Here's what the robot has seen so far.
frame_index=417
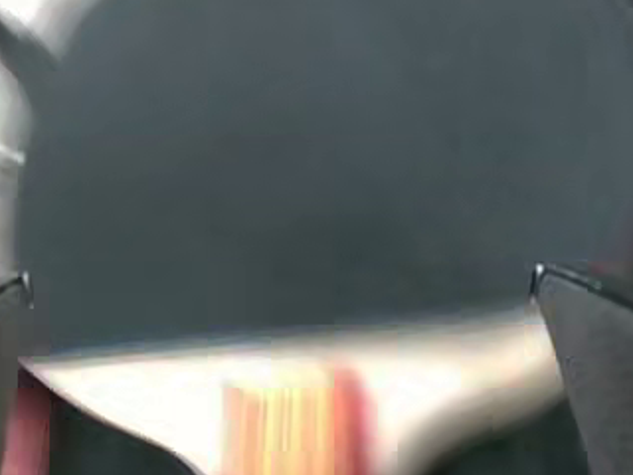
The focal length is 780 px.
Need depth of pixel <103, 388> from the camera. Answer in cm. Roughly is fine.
18 centimeters
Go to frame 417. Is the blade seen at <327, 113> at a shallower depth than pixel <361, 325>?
No
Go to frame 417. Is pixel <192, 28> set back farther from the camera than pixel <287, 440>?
Yes
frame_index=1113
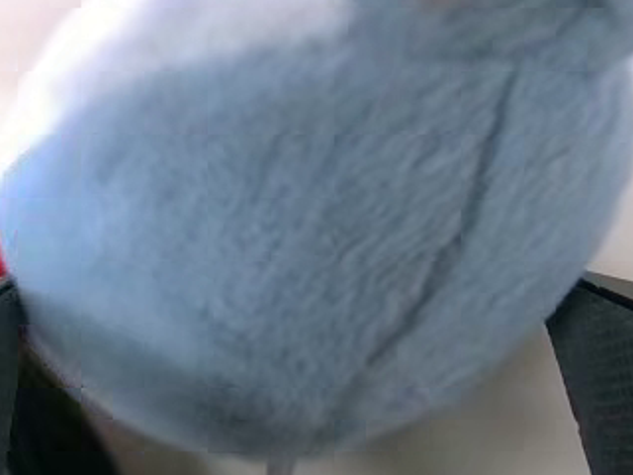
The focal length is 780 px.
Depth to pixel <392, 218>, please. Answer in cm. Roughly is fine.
8 centimeters
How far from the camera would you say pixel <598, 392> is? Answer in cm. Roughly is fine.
9 centimeters
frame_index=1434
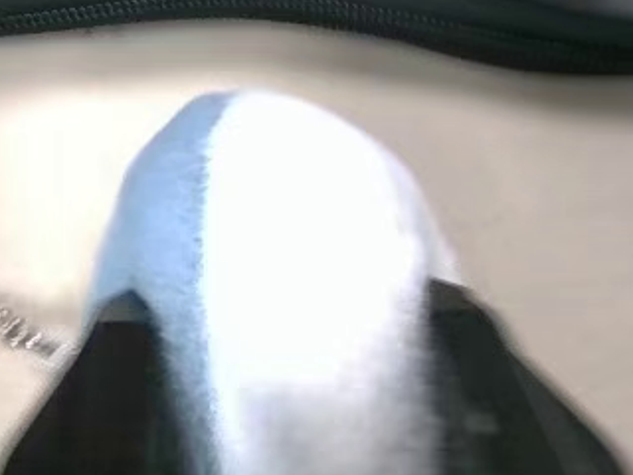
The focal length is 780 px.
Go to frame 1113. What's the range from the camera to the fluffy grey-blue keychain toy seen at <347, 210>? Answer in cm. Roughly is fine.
8 centimeters
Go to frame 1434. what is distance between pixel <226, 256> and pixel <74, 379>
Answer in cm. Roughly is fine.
2 centimeters
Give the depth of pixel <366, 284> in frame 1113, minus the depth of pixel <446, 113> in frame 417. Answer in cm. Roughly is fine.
-11 centimeters
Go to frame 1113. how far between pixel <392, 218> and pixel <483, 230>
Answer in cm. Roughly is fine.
1 centimeter
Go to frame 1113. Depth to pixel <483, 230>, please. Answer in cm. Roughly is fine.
8 centimeters
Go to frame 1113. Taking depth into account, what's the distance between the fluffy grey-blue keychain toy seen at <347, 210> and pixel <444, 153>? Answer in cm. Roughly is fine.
1 centimeter
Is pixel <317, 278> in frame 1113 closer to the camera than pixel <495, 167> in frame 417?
Yes
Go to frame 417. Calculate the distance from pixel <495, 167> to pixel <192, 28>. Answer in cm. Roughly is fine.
10 centimeters
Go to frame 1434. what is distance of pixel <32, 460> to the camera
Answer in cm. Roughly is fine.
6 centimeters
